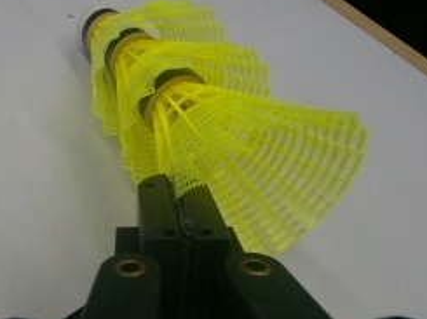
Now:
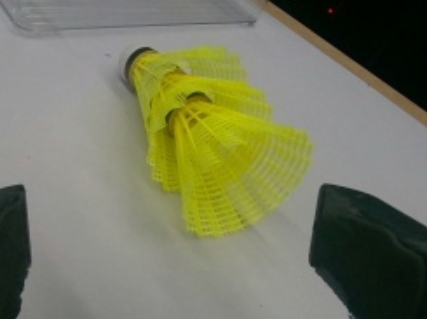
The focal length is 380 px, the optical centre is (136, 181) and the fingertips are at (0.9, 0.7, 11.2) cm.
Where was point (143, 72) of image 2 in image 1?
[99, 41]
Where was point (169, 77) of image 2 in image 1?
[132, 46]
